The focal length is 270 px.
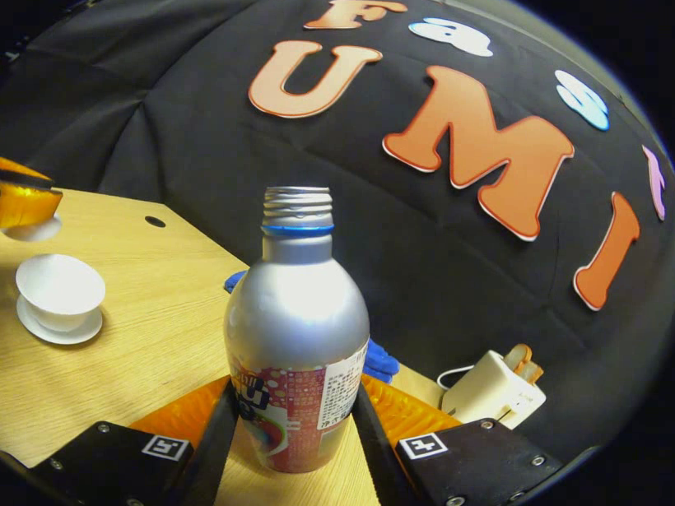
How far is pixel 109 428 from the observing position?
0.146 feet

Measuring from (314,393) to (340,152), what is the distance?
44.5 centimetres

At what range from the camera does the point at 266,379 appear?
0.263ft

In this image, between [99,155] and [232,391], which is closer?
[232,391]

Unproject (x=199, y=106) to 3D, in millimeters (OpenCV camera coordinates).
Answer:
(-320, -425, 494)

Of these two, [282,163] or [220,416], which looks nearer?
[220,416]

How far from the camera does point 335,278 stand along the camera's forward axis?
0.305 feet

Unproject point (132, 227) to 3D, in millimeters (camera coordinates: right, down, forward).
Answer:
(-400, -64, 406)

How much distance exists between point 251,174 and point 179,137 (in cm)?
26.5

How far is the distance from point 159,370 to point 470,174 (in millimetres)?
521

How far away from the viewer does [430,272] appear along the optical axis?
42.5 centimetres

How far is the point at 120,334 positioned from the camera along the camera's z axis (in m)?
0.184

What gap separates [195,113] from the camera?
1.630ft

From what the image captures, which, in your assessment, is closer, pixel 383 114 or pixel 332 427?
pixel 332 427

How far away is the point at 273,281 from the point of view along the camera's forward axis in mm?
86

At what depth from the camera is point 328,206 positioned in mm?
93

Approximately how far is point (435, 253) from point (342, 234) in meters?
0.165
